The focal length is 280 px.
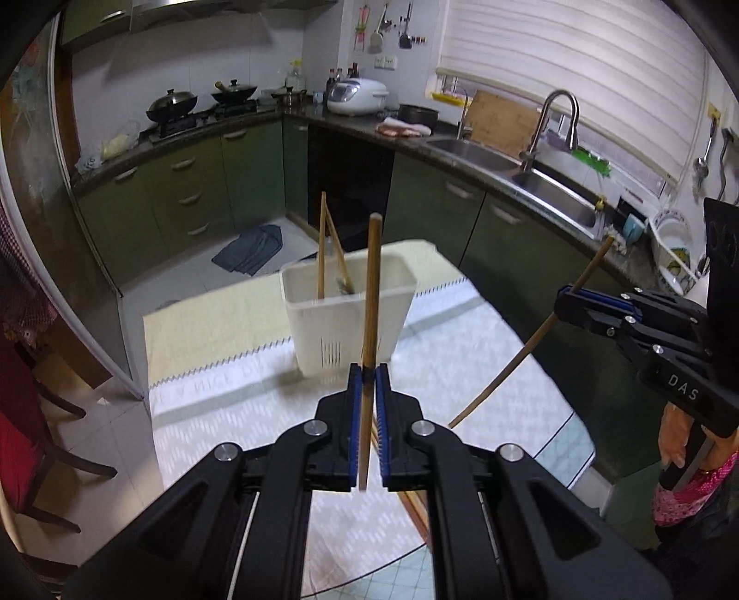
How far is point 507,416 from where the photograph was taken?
0.354 meters

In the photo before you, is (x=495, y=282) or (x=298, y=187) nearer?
(x=495, y=282)

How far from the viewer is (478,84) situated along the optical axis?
1048mm

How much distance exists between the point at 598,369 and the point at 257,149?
193.0 cm

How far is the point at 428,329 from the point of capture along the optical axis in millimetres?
450

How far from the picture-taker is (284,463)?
0.208 ft

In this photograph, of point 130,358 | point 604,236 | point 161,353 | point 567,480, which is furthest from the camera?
point 130,358

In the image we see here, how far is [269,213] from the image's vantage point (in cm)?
177.7

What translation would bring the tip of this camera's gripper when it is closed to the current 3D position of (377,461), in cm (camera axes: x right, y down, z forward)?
(1.2, 14.8, 16.0)

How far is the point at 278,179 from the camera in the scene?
5.388 feet

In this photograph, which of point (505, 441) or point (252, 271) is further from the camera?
point (252, 271)

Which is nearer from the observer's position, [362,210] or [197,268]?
[362,210]

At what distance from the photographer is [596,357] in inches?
27.46

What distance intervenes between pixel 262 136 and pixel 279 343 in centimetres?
146.4

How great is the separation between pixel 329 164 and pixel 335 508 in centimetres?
138.6

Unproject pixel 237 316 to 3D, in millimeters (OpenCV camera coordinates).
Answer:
(-212, 22, 429)

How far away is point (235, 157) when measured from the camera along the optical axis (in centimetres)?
132.6

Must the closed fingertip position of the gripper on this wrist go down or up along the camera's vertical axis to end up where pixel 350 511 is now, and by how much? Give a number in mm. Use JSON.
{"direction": "down", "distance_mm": 203}

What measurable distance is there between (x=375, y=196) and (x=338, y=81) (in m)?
0.744

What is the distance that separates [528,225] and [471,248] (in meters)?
0.243

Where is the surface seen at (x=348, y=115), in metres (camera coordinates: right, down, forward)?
(-0.095, -0.965, 1.232)

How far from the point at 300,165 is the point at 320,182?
7.89 inches

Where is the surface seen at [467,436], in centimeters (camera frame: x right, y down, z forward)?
(13.3, 17.8, 33.1)

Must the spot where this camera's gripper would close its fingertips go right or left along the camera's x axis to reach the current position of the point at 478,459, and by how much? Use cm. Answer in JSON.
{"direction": "right", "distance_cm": 3.2}

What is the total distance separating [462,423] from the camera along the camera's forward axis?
0.344 meters

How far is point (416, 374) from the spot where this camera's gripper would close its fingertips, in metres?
0.280

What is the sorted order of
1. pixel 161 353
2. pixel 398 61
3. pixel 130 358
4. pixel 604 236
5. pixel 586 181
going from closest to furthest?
1. pixel 161 353
2. pixel 604 236
3. pixel 586 181
4. pixel 130 358
5. pixel 398 61
